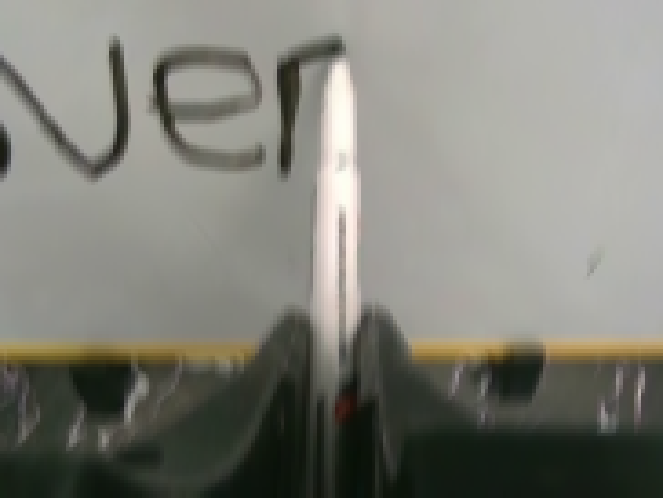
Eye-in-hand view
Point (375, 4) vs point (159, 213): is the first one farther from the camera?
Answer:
no
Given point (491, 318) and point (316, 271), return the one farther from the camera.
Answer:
point (491, 318)
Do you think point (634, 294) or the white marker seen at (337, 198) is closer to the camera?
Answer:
the white marker seen at (337, 198)
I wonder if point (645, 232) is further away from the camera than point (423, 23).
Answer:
yes
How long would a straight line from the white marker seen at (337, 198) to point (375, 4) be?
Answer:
about 4.5 cm
